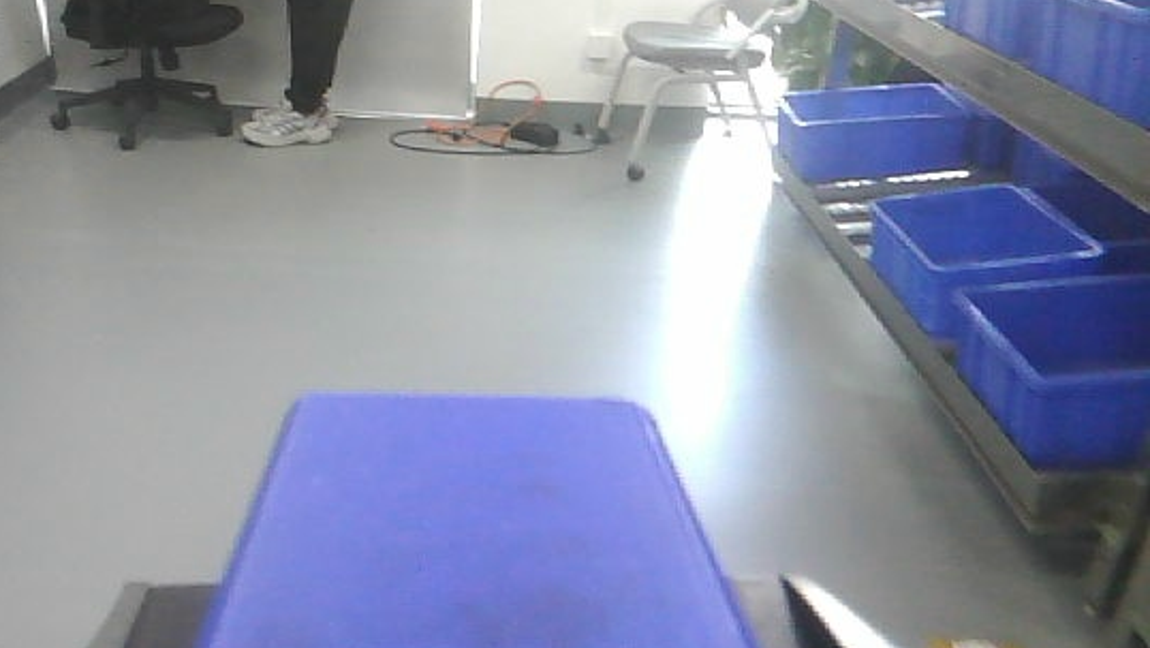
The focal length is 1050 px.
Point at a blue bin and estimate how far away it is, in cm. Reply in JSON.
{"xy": [943, 240], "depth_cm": 228.6}
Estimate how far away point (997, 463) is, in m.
1.723
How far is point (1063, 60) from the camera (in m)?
1.635
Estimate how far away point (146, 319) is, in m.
2.480
